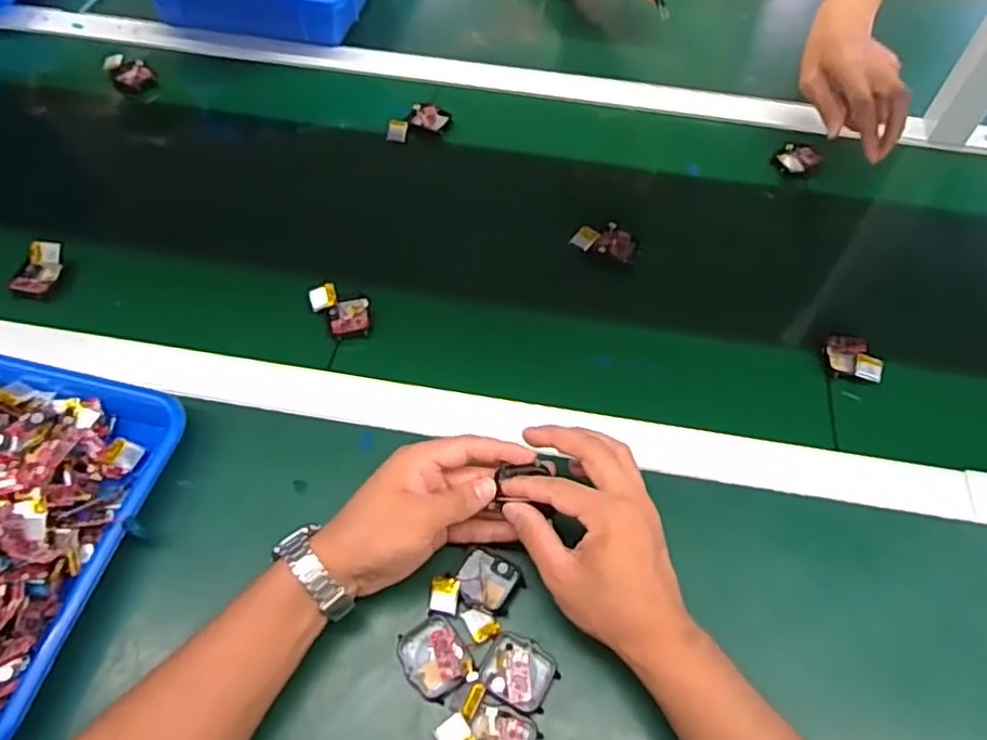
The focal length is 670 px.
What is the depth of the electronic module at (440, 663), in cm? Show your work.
Opposite edges: (414, 627), (456, 689)
True size ≈ 4.8 cm
Size in the image = √((456 - 414)² + (689 - 627)²) = 75 px
Distance from the camera = focal length × true size / size in the image = 670 × 4.8 / 75 = 42.9 cm
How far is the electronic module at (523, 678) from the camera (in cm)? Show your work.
Opposite edges: (486, 655), (550, 688)
True size ≈ 4.6 cm
Size in the image = √((550 - 486)² + (688 - 655)²) = 72 px
Distance from the camera = focal length × true size / size in the image = 670 × 4.6 / 72 = 42.8 cm
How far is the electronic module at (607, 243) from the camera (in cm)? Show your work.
Opposite edges: (575, 232), (635, 251)
True size ≈ 5.9 cm
Size in the image = √((635 - 575)² + (251 - 232)²) = 63 px
Distance from the camera = focal length × true size / size in the image = 670 × 5.9 / 63 = 62.7 cm
